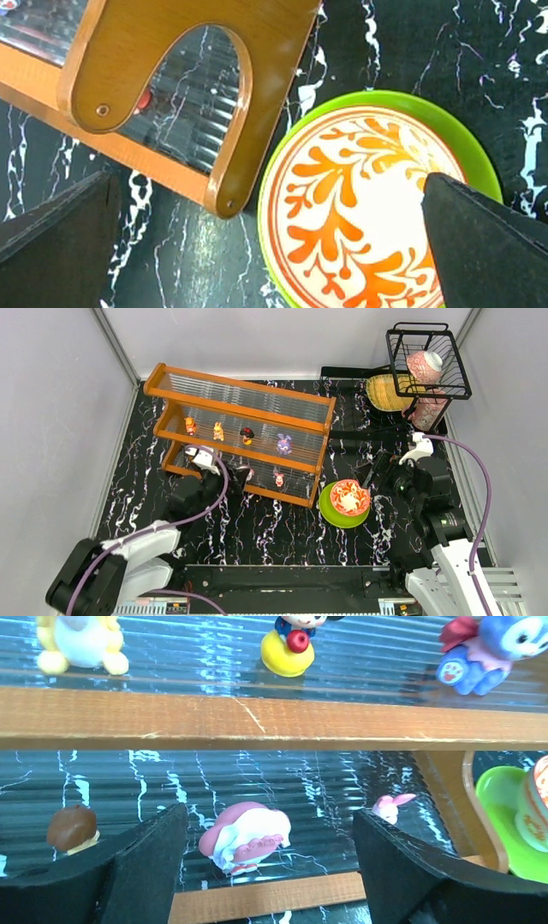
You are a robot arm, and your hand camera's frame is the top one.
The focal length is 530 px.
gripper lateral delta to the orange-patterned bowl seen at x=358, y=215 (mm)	right by 51
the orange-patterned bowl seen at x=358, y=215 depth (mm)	315
